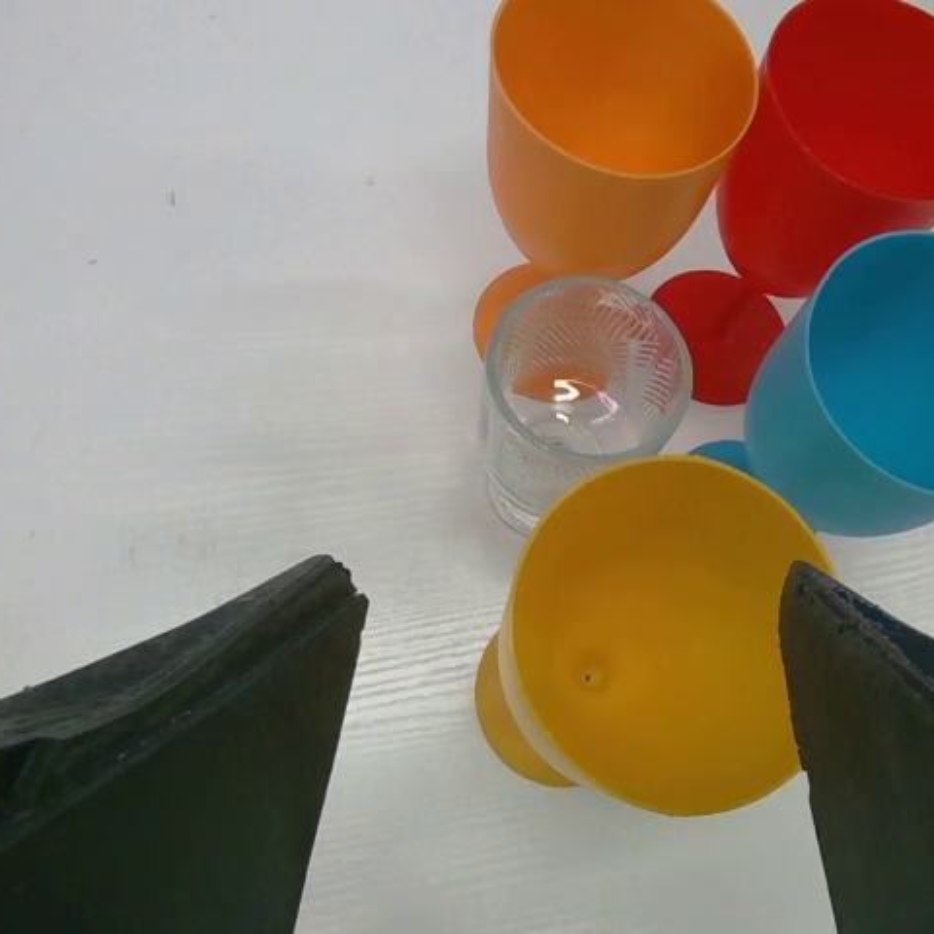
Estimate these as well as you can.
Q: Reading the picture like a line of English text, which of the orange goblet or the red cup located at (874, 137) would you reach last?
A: The red cup
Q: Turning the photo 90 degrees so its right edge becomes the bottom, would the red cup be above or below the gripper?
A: Below
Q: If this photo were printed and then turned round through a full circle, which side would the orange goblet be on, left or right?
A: Right
